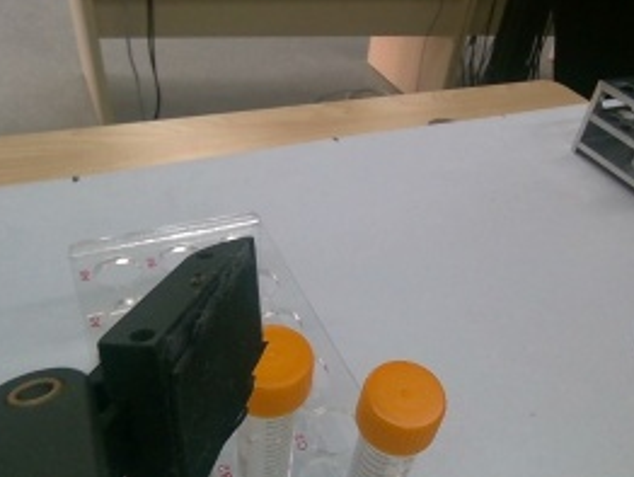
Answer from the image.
Question: Is the orange cap at <402, 400> small enough across to fit a 0.8 centimeters opening? Answer in JSON.
Answer: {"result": false}

